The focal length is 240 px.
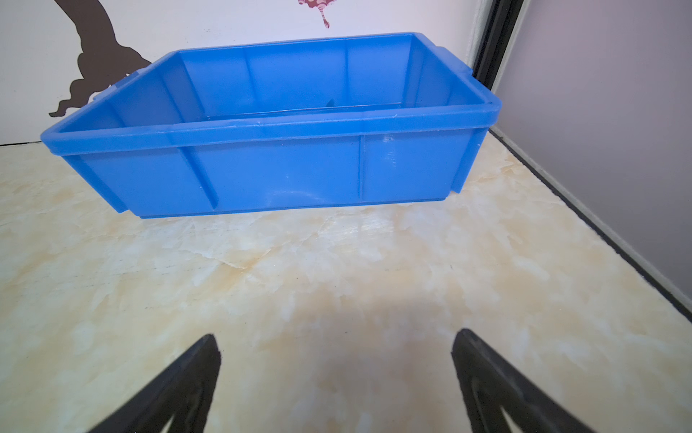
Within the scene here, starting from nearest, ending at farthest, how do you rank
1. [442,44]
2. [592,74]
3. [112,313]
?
[112,313] → [592,74] → [442,44]

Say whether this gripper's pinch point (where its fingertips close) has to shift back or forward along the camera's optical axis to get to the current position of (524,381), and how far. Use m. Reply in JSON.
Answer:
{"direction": "back", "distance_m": 0.028}

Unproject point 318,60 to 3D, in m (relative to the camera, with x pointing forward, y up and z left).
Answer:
(0.360, 0.203, 0.029)

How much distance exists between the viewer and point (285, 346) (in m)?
0.168

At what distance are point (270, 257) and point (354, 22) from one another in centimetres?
36.9

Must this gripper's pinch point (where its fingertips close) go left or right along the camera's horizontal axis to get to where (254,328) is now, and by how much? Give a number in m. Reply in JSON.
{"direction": "left", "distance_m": 0.059}

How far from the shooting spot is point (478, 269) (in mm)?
199

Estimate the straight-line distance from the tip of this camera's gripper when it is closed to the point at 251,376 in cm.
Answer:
9.7

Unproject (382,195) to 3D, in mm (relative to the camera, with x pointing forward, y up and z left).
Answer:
(246, 11, -46)

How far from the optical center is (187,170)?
0.211m

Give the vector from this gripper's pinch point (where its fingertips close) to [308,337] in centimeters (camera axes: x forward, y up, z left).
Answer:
(7.6, -3.6, 1.9)

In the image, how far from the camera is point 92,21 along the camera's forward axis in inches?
13.81

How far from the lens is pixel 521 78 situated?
0.366 meters

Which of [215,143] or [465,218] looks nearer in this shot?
[215,143]

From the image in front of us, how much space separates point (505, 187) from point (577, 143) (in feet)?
0.418

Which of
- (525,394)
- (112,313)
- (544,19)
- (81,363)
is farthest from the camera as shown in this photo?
(544,19)

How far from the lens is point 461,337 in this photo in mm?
91

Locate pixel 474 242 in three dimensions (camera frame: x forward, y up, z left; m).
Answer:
(0.217, -0.030, -0.123)

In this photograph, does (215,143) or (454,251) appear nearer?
(215,143)

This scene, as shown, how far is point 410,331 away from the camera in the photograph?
6.67 inches

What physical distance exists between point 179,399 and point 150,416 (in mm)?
11

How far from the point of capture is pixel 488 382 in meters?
0.076

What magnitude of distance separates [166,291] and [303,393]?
13.8 cm

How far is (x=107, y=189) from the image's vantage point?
226mm

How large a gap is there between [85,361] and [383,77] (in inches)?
17.00

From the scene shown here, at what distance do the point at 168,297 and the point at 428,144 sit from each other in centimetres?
24.4
